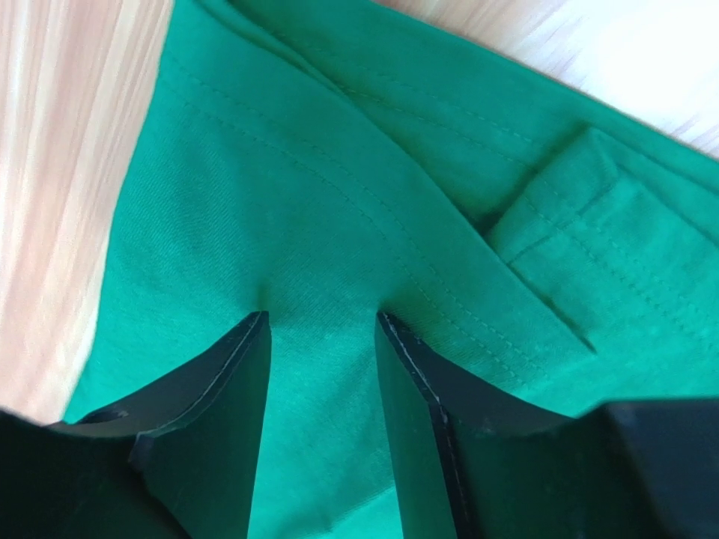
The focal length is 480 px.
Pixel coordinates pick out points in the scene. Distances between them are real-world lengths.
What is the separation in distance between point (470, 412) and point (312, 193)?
7.9 centimetres

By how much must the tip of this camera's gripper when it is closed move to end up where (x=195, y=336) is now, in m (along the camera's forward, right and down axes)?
(0.019, -0.048, 0.007)

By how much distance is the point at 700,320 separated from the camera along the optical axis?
5.10 inches

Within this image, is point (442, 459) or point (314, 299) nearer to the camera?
point (442, 459)

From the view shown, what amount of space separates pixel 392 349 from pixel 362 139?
54mm

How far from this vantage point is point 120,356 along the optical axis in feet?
0.59

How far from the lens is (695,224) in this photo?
0.12 metres

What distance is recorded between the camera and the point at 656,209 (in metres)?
0.12

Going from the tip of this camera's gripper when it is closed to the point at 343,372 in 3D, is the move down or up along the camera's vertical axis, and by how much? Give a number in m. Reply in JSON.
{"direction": "down", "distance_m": 0.018}

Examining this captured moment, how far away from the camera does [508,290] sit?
0.438 feet

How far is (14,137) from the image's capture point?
0.14 m

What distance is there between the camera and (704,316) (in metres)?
0.13

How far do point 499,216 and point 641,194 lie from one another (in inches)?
1.26

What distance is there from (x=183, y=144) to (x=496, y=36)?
0.08 meters

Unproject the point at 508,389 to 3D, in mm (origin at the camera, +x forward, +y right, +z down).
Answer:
(150, 45, 37)

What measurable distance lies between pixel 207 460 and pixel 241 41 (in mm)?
95

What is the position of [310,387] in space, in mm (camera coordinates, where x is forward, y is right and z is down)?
(169, -17, 41)

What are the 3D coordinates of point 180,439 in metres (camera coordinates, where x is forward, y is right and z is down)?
(0.062, -0.023, 0.022)

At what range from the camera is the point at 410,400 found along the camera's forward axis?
0.319 ft

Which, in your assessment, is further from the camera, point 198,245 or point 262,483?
point 262,483

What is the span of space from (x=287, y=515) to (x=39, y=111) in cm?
17.6

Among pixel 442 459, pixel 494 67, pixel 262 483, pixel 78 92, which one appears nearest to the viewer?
pixel 442 459

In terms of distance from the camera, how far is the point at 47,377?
20.1 cm

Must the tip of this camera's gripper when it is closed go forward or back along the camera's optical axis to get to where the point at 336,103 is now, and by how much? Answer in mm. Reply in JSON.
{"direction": "back", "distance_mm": 30}

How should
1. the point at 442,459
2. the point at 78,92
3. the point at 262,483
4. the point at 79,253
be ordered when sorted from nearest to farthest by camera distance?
the point at 442,459 → the point at 78,92 → the point at 79,253 → the point at 262,483

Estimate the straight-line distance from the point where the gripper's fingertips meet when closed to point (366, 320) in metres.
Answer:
0.01

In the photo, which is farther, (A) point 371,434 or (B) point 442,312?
(A) point 371,434
